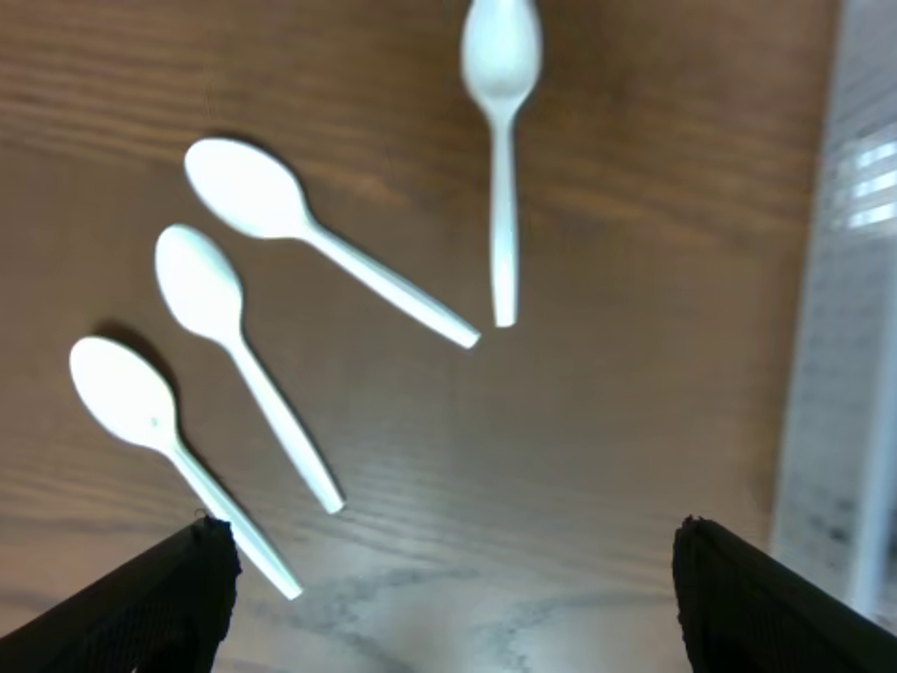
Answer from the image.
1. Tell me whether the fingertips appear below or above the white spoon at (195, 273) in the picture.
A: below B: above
A
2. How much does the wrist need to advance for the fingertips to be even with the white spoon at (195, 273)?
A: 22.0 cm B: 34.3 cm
A
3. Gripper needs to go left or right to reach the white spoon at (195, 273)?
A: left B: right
A
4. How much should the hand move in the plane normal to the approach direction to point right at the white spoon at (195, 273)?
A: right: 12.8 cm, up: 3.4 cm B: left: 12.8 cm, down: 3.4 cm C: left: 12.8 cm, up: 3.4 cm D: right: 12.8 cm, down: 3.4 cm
B
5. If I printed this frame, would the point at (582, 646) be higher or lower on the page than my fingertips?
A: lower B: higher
A
